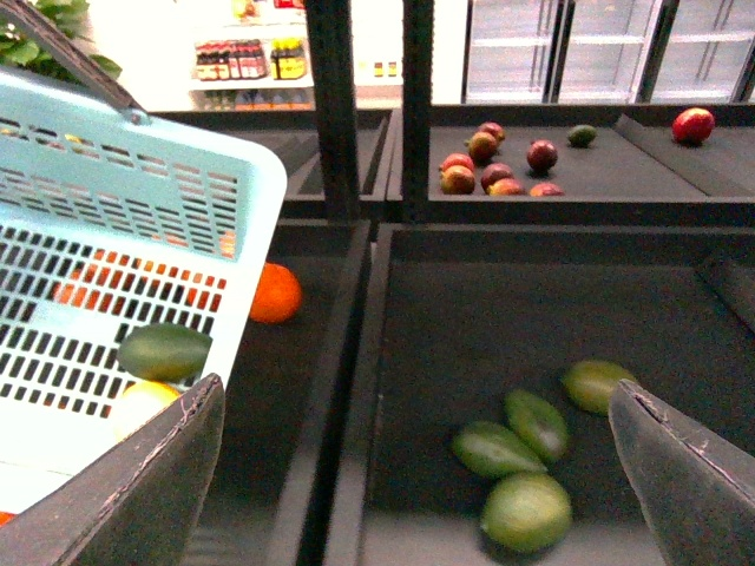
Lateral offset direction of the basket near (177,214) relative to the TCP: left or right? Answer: left
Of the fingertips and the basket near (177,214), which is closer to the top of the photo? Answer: the basket near (177,214)
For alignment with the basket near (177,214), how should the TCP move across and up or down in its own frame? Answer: left 20.6 cm; down 9.7 cm
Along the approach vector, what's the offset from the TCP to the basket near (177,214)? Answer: 35.8 cm
